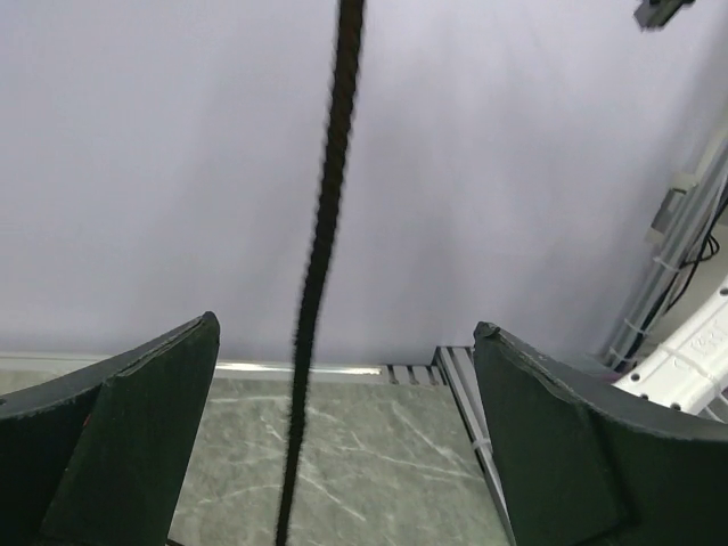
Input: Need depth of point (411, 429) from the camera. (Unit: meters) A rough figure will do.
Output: Point (411, 429) sits about 0.54 meters away.
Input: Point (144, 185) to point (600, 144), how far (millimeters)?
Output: Approximately 563 millimeters.
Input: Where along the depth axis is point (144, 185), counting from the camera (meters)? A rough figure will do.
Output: The depth is 0.51 meters.
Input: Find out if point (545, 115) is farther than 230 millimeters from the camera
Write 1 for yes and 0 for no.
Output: 1
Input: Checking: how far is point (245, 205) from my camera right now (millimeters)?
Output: Around 538 millimeters.
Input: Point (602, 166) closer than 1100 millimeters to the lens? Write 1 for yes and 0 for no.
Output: 1
